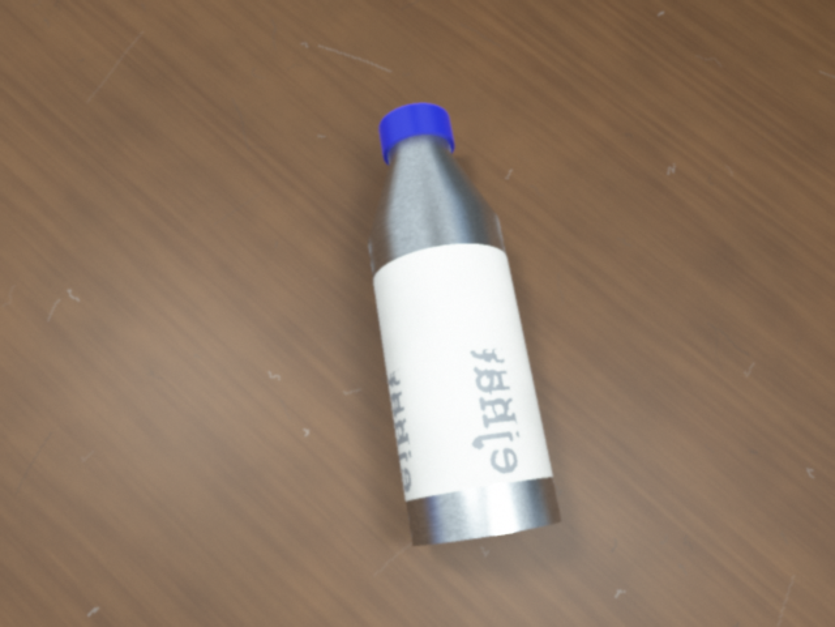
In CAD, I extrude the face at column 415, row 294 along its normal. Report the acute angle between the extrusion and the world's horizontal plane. 58°.
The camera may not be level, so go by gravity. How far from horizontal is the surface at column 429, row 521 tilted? 52°.
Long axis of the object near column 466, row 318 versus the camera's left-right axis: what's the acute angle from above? 81°.
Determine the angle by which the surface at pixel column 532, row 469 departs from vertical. 53°.
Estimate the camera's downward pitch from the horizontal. 72°.
